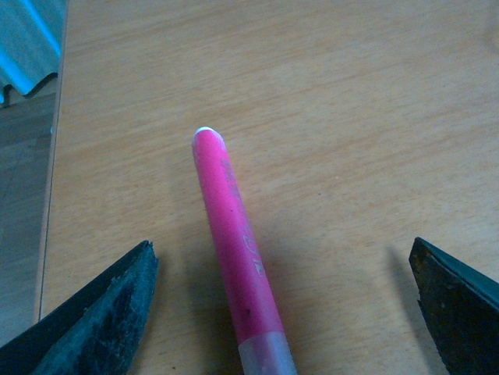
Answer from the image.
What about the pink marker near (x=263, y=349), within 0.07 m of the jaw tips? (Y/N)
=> Y.
